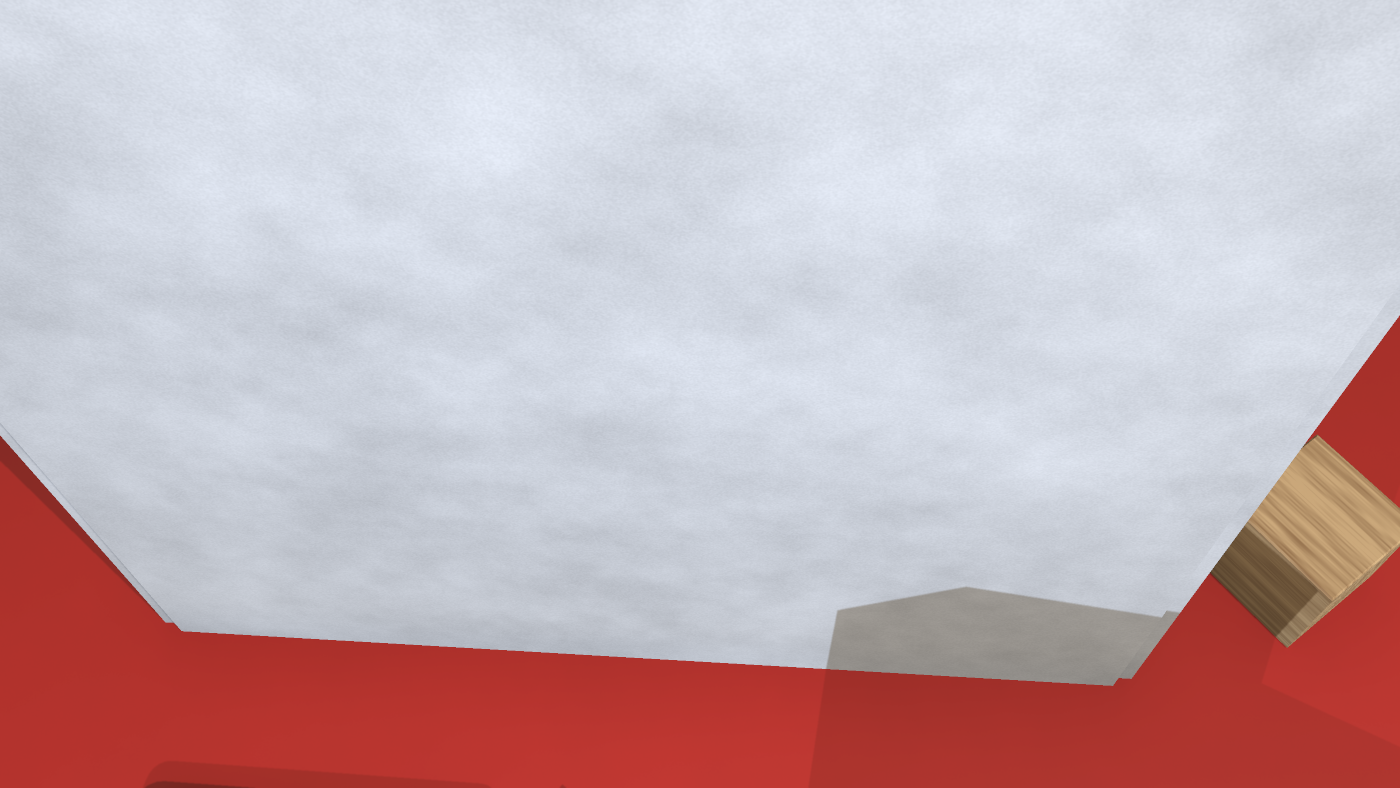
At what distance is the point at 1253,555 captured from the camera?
23.18 inches

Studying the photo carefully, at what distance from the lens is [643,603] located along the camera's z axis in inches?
21.82

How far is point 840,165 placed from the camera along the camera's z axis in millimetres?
324

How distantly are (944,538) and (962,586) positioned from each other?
4.1 cm

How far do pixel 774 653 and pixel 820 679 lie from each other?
25mm

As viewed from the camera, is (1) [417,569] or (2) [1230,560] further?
(2) [1230,560]

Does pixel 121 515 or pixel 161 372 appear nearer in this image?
pixel 161 372

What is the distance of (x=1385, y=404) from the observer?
0.665 metres

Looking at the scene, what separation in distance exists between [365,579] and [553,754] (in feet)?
0.351

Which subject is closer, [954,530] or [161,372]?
[161,372]

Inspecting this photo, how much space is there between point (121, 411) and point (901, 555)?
0.258 m

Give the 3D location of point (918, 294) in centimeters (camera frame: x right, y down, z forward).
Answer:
(5.5, -2.5, 36.5)

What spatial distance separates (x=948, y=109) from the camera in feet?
1.003

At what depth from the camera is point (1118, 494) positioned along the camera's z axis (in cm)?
45.2

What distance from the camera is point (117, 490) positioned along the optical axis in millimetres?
497

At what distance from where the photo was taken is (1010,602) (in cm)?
53.1

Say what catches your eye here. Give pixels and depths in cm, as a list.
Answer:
- block [1309, 542]: 57.3 cm

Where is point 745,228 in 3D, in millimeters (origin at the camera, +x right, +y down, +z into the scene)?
(11, -39, 346)
